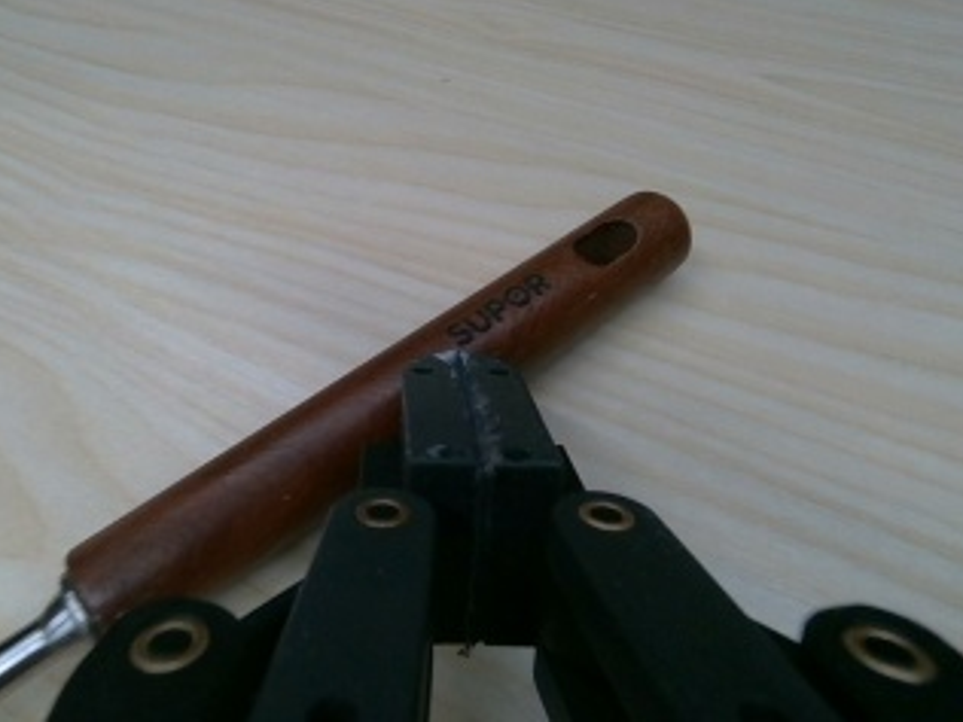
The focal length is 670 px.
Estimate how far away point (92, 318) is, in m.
0.14
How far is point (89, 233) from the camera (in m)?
0.15
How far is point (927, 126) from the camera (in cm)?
16.1
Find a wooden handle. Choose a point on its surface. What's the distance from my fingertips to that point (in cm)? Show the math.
Where the fingertips would meet: at (441, 394), depth: about 11.2 cm
Wooden handle: at (254, 498), depth: about 8.7 cm
Forward = object depth - fingertip depth = 8.7 - 11.2 = -2.5 cm
Right of the fingertips: about -2.7 cm
Down from the fingertips: about 1.2 cm
Straight-line distance = sqrt(forward^2 + right^2 + down^2) = sqrt((-2.5)^2 + (-2.7)^2 + 1.2^2) = 3.9 cm
